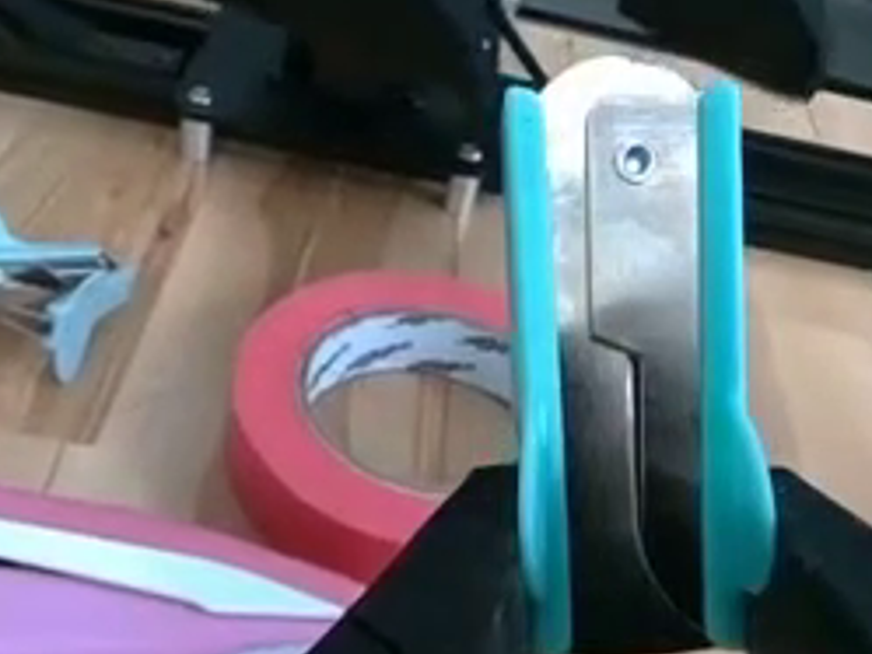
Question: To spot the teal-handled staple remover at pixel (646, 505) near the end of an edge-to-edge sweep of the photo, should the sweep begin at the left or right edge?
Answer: left

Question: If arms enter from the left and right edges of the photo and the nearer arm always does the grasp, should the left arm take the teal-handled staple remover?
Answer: no

